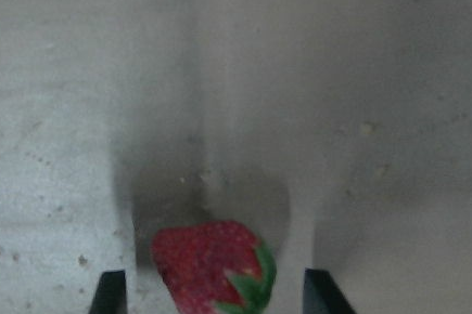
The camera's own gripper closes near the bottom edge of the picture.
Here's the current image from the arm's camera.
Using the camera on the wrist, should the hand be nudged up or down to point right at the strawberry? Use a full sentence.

To point straight at the strawberry, the robot's hand shifts in its camera picture up.

